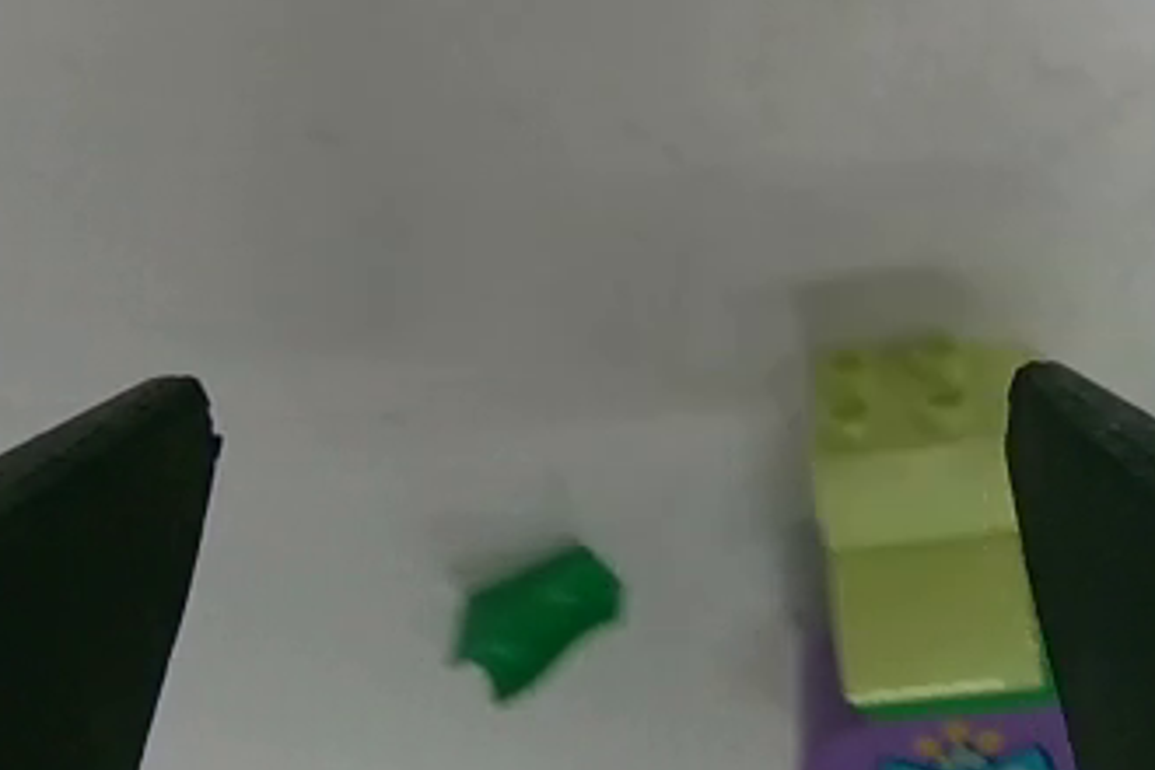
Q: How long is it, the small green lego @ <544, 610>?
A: It comes to about 35 millimeters.
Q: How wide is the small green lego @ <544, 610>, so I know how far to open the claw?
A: Close to 21 millimeters.
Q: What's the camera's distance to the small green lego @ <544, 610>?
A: 284 millimeters from the camera.
